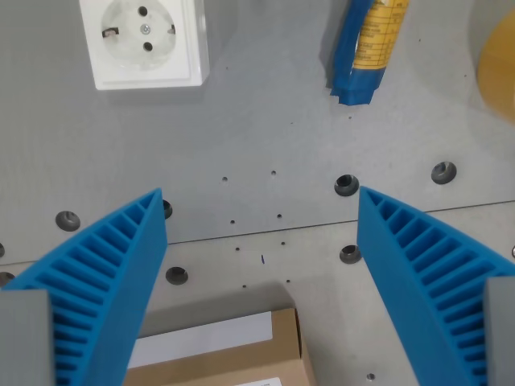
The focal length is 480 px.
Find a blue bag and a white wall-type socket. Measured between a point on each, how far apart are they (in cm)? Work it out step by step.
Blue bag: at (364, 49), depth ≈ 28.5 cm
White wall-type socket: at (143, 43), depth ≈ 28.4 cm
Difference across the image ≈ 12.8 cm
Depth difference = 28.5 - 28.4 = 0.1 cm
Total distance = sqrt(difference across the image^2 + depth difference^2) = sqrt(12.8^2 + 0.1^2) = 12.8 cm
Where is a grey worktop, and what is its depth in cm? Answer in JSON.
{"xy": [265, 137], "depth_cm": 34.4}
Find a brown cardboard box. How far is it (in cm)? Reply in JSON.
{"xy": [242, 354], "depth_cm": 36.5}
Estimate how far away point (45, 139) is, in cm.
34.1
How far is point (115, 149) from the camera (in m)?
0.346
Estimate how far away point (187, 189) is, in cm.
36.0
